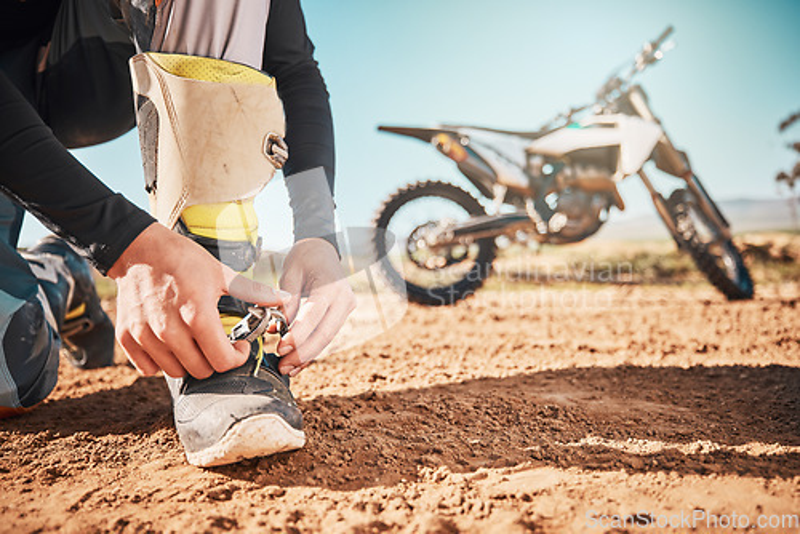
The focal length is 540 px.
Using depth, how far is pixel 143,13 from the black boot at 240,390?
About 39.7 cm apart.

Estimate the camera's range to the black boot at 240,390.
I'd estimate 50.0 cm.

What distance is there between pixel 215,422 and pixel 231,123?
Estimated: 27.8 cm.

